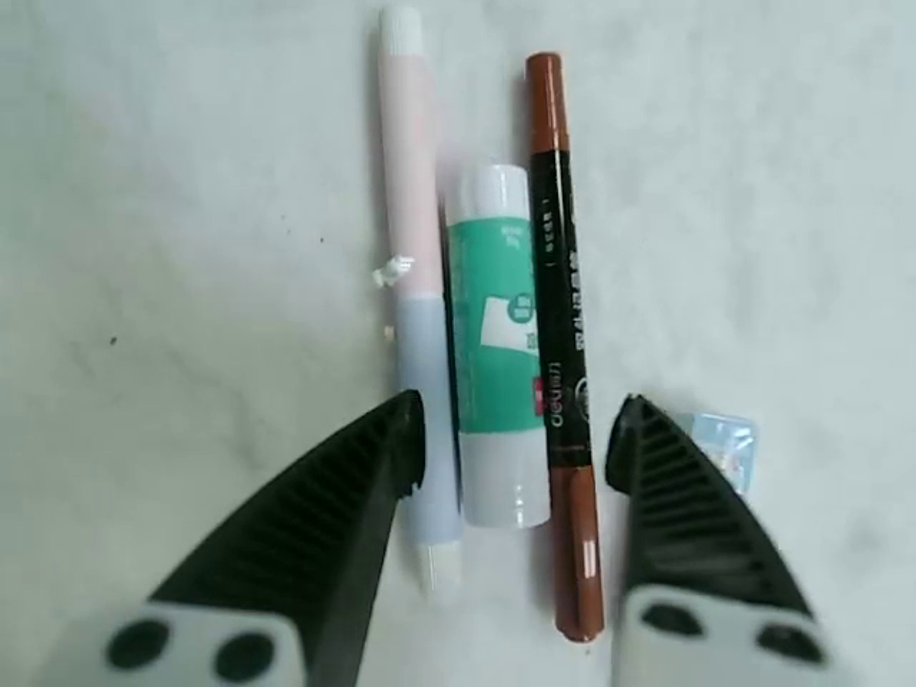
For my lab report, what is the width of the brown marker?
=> 1.0 cm.
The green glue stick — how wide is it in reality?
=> 2.0 cm.
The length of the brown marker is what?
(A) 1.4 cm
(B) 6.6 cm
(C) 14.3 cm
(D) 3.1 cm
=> (C)
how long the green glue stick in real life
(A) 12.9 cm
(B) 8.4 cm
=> (B)
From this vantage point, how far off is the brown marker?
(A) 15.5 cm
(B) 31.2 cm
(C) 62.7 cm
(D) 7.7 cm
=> (A)
